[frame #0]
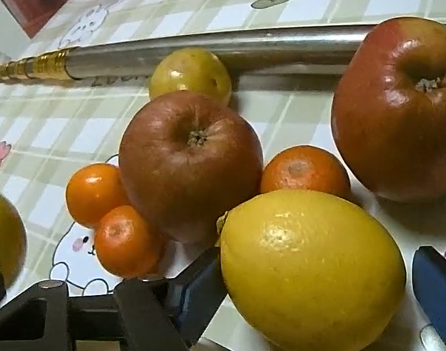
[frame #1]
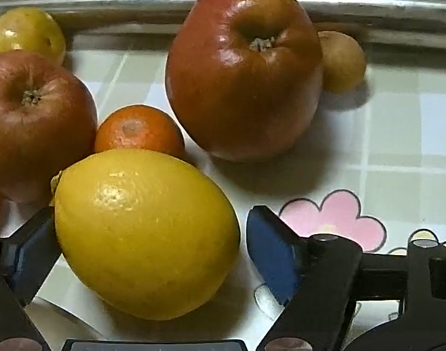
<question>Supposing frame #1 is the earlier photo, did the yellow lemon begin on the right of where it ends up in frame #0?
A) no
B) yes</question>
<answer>A) no</answer>
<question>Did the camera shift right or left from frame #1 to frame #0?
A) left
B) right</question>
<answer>A) left</answer>
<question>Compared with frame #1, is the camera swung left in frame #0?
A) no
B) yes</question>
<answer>B) yes</answer>
